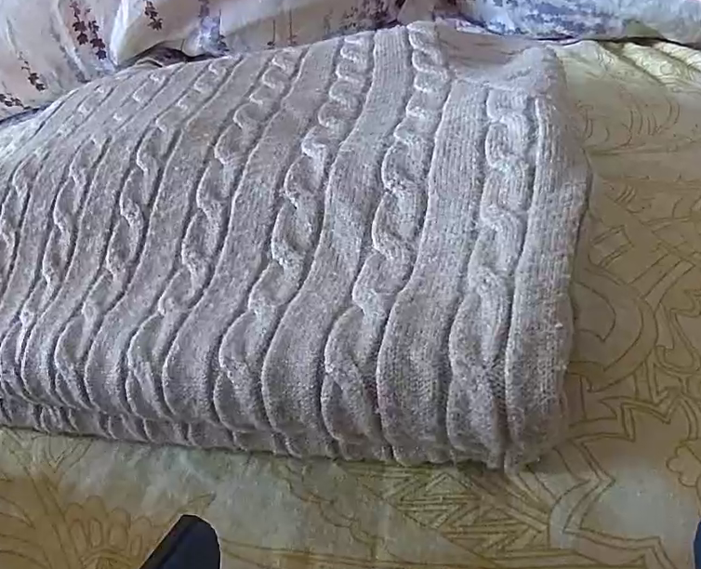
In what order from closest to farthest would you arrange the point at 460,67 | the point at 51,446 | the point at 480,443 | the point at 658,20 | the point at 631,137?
the point at 480,443
the point at 51,446
the point at 460,67
the point at 631,137
the point at 658,20

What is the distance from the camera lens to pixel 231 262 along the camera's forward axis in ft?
0.488

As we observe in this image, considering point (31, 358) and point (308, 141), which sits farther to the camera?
point (308, 141)

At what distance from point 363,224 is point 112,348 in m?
0.069

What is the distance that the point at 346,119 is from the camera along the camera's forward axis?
0.175 meters

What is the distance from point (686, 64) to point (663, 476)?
28.7cm

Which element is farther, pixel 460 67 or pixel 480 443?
pixel 460 67

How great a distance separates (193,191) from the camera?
163mm

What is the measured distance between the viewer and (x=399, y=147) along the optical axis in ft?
0.494

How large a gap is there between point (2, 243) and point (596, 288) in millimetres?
200

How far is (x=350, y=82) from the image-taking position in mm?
197

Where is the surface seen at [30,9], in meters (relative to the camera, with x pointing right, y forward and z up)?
(-0.233, 0.324, 0.195)

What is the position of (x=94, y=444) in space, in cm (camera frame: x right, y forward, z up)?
(-7.7, 15.2, -4.4)

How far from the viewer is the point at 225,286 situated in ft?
0.469

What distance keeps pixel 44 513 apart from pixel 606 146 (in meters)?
0.254

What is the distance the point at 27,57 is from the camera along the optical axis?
0.352 meters

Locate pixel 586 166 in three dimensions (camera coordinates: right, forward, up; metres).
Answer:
(0.055, 0.128, 0.029)

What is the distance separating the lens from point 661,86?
27.4 centimetres

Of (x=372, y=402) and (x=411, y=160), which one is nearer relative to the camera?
(x=372, y=402)

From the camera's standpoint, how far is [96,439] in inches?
6.06

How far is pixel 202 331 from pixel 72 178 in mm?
92

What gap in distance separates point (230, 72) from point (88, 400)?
0.143 meters

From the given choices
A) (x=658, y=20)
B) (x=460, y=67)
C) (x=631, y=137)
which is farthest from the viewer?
(x=658, y=20)
